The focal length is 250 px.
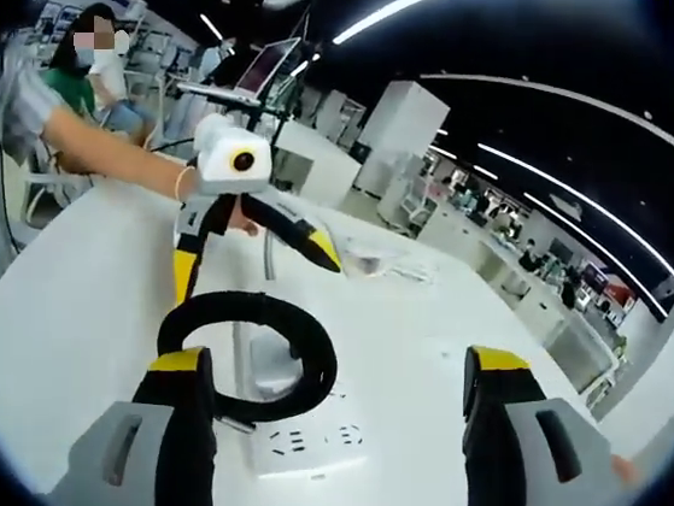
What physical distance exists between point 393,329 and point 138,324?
333 millimetres

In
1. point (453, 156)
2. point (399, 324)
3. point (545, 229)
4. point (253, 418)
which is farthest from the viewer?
point (453, 156)

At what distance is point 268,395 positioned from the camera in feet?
0.442

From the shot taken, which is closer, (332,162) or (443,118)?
(332,162)

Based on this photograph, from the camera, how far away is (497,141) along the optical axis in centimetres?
394.8

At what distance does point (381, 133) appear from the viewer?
411.2 centimetres

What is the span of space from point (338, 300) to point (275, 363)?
233 millimetres

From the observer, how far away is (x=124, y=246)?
0.754ft

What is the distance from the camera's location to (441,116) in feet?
13.189

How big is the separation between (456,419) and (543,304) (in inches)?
77.38

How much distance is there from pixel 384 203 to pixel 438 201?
3.439 feet

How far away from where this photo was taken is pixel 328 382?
0.419 ft

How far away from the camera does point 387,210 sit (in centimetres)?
372.5

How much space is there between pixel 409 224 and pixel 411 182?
2.076ft

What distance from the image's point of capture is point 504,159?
4011mm

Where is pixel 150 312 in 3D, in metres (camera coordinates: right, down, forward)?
(-0.182, 0.061, 0.195)

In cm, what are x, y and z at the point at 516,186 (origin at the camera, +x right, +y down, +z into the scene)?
(369.0, -133.0, 414.1)

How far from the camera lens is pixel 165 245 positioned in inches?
10.91

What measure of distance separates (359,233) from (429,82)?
4.621 metres

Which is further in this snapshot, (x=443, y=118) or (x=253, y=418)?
(x=443, y=118)

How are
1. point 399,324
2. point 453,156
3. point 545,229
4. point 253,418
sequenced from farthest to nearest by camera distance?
point 453,156 > point 545,229 > point 399,324 > point 253,418

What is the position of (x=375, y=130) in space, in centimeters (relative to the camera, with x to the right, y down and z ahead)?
(71.6, -226.9, 430.4)
